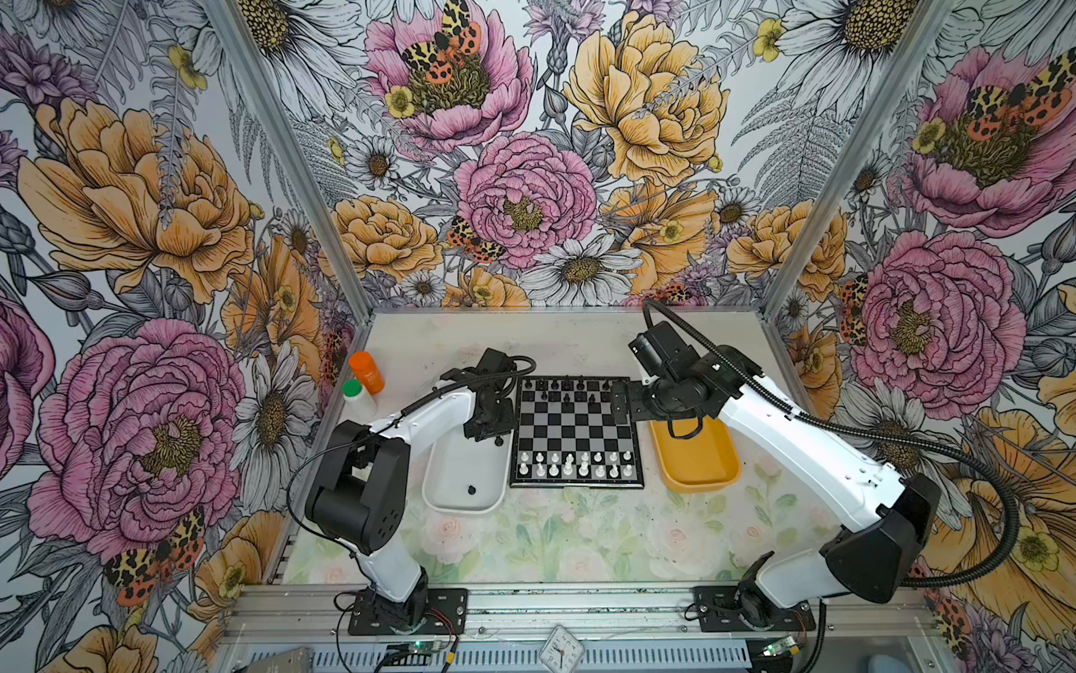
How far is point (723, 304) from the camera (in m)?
1.305
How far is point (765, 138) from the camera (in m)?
0.928
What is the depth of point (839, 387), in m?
0.998
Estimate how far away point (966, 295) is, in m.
0.696
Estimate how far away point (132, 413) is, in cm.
57.8
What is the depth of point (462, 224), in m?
1.070
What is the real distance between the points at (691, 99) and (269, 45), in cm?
81.0
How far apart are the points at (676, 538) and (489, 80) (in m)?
0.973
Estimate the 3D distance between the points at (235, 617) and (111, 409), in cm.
45.1
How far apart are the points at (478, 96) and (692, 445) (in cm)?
85.7
